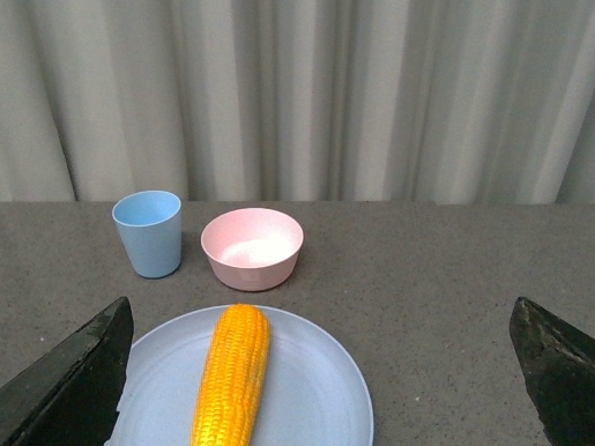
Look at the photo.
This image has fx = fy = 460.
Q1. Should a rope on the cup be pulled rightwards to centre it in the frame?
A1. yes

Q2. Pulled directly away from the camera, would the corn lead the way ahead of the cup?
A2. no

Q3. With only the camera's flash lighting them and equally reflective surfaces, which should I tell someone will look dimmer, the corn or the cup?
A3. the cup

Q4. Rotating the picture 90 degrees counterclockwise, which would sit farther left, the cup or the corn?
A4. the cup

Q5. If the image were mistakenly rotated a full 360 degrees, which side of centre would the cup land on, left or right?
A5. left

